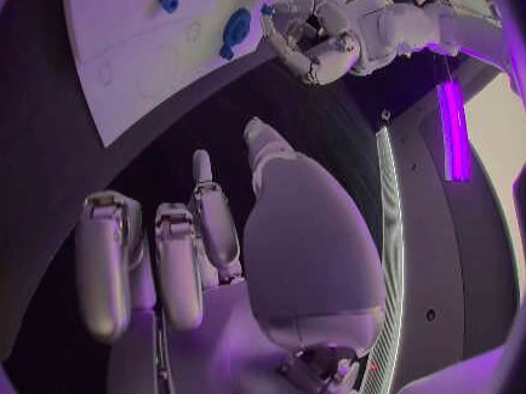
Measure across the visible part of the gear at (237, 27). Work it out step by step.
Physical size: about 7.7 cm
Endpoints: (221, 55), (248, 11)
Apparent size = sqrt((248 - 221)^2 + (55 - 11)^2) = 52 px
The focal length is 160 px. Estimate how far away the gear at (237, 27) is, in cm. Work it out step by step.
Distance from the camera = focal length * physical size / apparent size = 160 * 7.7 / 52 = 23.7 cm
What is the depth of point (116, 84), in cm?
12.5
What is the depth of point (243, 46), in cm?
31.0
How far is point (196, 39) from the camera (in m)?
0.185
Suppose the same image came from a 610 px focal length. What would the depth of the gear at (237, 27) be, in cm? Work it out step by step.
Distance from the camera = focal length * physical size / apparent size = 610 * 7.7 / 52 = 90.3 cm
